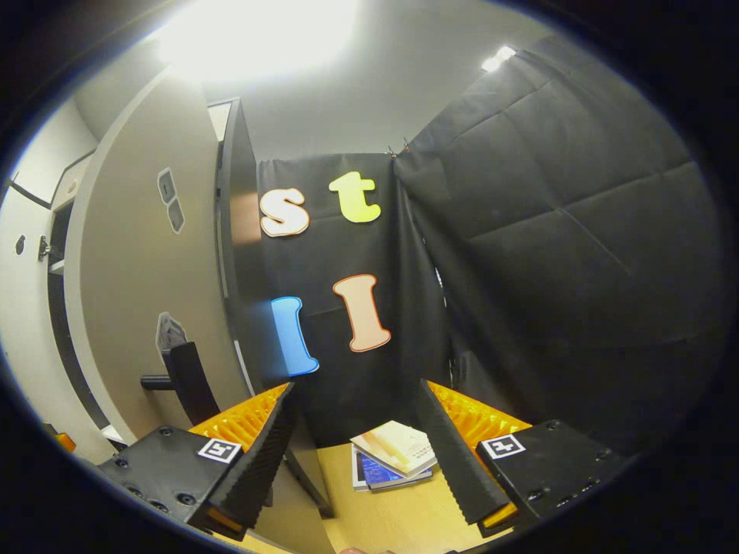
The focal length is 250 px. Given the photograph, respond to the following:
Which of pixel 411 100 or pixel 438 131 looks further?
pixel 411 100

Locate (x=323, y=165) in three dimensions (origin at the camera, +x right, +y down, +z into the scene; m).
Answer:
(-0.205, -0.591, 1.027)

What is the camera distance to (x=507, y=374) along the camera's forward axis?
24.45 inches

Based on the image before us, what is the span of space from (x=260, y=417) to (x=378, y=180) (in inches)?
46.04

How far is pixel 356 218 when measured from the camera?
967 millimetres

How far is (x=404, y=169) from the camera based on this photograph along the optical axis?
1.049 metres

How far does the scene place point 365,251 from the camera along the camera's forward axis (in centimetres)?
92.3

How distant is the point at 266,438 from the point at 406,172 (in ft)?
3.809

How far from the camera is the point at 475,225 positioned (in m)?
0.708

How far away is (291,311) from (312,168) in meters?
0.741

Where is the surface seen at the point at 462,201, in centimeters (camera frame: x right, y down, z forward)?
(31.1, -28.6, 74.5)

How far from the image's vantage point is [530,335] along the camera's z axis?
0.549 m

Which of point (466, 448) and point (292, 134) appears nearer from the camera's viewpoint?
point (466, 448)

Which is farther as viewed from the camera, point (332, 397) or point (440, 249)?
point (440, 249)

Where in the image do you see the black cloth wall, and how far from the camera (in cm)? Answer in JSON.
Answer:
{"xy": [554, 254], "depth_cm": 46.7}

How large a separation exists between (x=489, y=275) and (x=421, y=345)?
38.2 cm

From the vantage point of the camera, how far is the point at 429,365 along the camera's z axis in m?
0.832

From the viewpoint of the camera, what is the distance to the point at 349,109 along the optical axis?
1.088 metres
